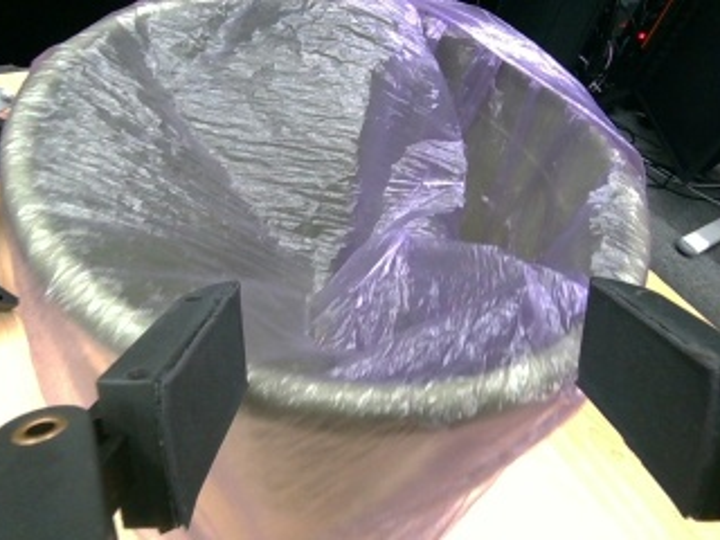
In the depth comparison of the spot at pixel [610, 50] and the spot at pixel [455, 201], the closer one is the spot at pixel [455, 201].
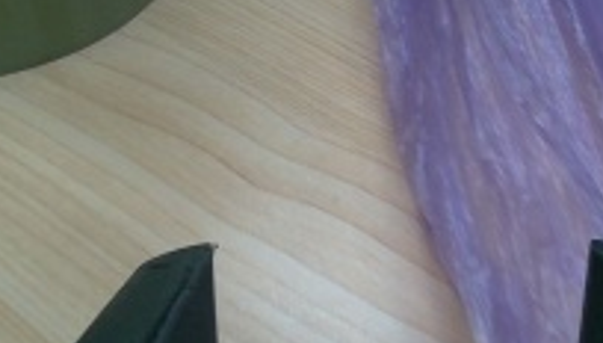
In the depth comparison of the spot at pixel [536, 60] and the bag located at [586, 178], the closer one is the bag located at [586, 178].
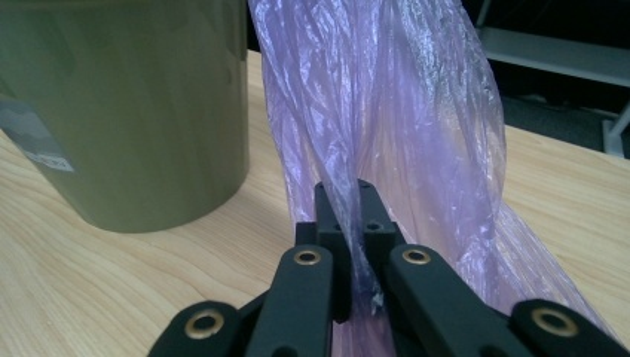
In the depth comparison of the bucket located at [127, 112] and the spot at pixel [453, 320], the closer one is the spot at pixel [453, 320].
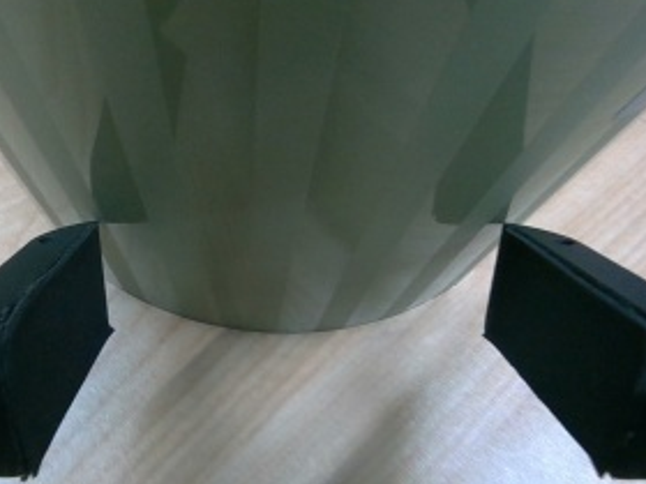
In the depth comparison of the spot at pixel [506, 328] and the bin wall located at [289, 141], the closer one is the bin wall located at [289, 141].
